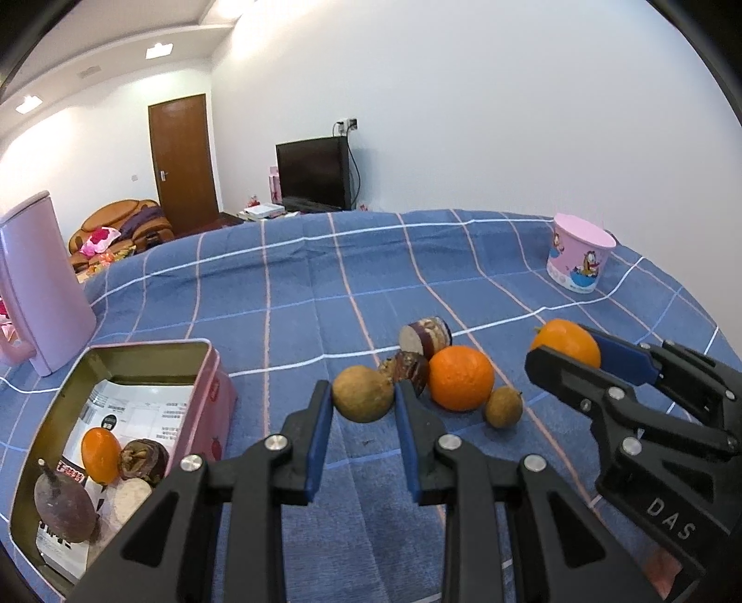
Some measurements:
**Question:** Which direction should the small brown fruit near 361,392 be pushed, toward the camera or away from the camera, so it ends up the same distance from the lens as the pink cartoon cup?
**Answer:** away from the camera

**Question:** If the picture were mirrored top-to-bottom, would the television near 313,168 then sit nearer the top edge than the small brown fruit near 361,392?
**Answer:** no

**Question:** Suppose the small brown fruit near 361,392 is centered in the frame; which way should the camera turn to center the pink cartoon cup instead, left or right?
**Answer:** right

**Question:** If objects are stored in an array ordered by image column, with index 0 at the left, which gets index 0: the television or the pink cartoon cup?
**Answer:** the television

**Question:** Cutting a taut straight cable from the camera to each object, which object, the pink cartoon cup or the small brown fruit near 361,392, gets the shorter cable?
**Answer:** the small brown fruit

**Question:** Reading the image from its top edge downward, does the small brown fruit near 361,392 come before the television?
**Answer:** no

